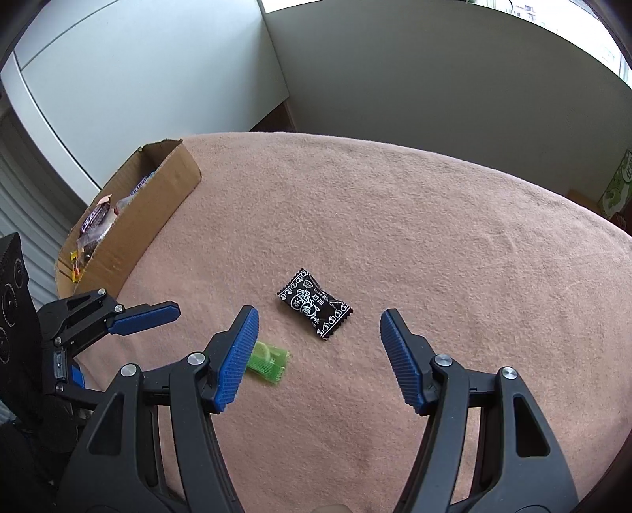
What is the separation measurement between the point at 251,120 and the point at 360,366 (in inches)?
26.71

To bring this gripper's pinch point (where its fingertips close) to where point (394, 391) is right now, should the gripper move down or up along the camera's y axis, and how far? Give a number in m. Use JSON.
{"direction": "down", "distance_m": 0.052}

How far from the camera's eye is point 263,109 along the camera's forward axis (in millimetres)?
632

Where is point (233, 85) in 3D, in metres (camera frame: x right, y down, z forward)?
(-0.218, -0.426, 0.500)

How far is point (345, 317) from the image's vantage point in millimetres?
160

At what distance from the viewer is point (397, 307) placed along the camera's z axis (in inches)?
6.21

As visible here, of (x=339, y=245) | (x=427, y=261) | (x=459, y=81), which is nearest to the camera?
(x=427, y=261)

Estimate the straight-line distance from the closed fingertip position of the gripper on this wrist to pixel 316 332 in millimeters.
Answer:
37

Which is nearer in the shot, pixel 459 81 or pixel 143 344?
pixel 143 344

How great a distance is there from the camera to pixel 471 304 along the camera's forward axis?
0.472ft

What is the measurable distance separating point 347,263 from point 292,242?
5.2cm

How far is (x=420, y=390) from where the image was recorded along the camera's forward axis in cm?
6.5

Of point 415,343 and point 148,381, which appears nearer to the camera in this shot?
point 148,381

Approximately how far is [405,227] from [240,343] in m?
0.154

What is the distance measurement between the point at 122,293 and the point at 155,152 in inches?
9.29

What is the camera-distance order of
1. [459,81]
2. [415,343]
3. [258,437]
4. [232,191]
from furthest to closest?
[459,81] > [232,191] > [258,437] > [415,343]

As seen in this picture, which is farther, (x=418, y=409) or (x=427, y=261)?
(x=427, y=261)

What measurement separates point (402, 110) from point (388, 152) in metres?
0.466

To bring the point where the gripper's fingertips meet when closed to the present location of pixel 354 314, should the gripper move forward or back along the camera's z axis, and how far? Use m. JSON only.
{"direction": "forward", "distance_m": 0.033}

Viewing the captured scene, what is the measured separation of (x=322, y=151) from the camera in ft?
0.866

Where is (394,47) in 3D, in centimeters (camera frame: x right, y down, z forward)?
(19.0, -49.6, 42.2)

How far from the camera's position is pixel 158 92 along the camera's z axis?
0.342 metres

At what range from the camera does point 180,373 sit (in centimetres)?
6.3

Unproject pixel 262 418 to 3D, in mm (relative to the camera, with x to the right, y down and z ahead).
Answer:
(-37, 114, 132)

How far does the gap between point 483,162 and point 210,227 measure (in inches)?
28.31

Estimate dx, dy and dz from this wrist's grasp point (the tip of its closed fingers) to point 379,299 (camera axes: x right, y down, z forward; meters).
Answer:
(0.042, -0.002, 0.035)

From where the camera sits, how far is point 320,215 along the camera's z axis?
0.214m
